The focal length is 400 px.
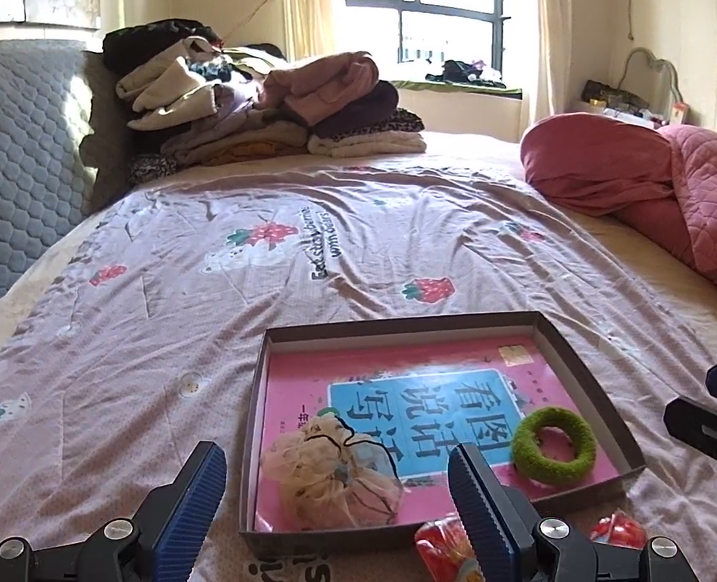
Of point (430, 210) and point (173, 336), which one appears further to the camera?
point (430, 210)

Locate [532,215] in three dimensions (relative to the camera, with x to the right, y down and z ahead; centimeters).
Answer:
(34.0, -15.6, 73.2)

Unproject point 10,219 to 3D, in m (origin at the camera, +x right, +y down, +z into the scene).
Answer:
(-0.723, -0.184, 0.599)

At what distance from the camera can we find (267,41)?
225.3 cm

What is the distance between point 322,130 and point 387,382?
102.5cm

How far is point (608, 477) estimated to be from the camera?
0.249 metres

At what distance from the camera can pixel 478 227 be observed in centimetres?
67.0

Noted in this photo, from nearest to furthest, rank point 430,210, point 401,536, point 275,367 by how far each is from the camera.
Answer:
point 401,536, point 275,367, point 430,210

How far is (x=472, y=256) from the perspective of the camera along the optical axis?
1.922 ft

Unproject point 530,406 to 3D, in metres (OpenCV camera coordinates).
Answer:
(0.158, 0.101, 0.331)

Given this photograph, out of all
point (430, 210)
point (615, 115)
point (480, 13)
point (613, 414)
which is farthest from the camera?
point (480, 13)

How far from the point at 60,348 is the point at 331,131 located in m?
1.017

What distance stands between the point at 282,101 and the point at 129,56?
0.590m

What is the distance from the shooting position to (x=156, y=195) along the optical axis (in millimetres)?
877

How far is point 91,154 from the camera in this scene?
3.070 ft

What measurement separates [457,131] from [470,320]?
2735mm

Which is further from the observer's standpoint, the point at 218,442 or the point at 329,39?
the point at 329,39

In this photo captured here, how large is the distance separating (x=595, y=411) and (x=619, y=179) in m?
0.682

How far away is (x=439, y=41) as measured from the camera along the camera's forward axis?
2995 millimetres

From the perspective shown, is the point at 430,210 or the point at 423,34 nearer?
the point at 430,210

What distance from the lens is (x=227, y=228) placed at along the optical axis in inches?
26.51

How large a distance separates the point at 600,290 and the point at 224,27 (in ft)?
8.773

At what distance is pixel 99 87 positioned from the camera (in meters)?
0.994
